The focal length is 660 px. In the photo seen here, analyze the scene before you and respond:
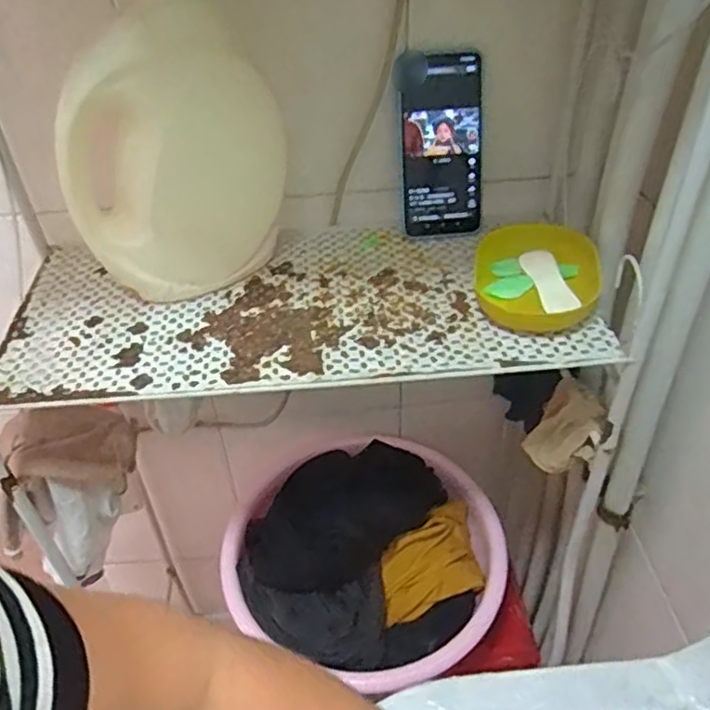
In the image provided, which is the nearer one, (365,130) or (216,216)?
(216,216)

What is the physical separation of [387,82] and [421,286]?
20.2 cm

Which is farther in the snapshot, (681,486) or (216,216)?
(681,486)

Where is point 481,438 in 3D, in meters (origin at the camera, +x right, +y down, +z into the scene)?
(0.184, 0.121, 0.961)

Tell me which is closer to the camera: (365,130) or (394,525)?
(365,130)

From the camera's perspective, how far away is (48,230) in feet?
2.621

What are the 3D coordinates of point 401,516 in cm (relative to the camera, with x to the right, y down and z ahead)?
(5.5, 19.1, 78.3)

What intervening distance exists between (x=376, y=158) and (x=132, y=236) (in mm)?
274

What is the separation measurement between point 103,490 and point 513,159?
1.849 feet

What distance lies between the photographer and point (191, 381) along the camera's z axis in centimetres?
53.5

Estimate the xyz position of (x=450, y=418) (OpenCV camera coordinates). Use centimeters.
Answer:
(13.8, 9.2, 95.9)

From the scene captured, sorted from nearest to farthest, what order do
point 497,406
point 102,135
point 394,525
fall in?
point 102,135
point 394,525
point 497,406

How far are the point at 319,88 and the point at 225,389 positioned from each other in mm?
300

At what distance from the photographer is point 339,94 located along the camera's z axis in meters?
0.632

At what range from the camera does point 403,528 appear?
2.582 feet

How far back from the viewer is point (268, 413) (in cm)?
88.0

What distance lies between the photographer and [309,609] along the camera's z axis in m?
0.743

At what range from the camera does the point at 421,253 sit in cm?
67.5

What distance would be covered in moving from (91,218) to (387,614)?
0.530 m

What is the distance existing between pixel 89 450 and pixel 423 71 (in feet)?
1.601

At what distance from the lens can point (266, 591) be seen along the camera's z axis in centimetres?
77.0

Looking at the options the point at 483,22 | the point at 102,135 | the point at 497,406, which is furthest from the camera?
the point at 497,406

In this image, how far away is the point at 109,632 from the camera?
265 millimetres
